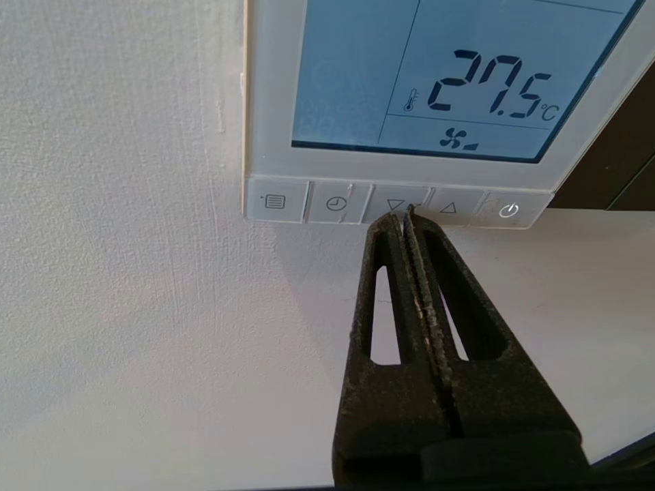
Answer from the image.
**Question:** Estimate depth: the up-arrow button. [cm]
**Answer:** 11.5

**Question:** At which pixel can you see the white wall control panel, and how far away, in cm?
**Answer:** (424, 82), 8.8 centimeters

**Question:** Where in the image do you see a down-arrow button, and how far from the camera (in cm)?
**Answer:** (397, 204), 11.3 centimeters

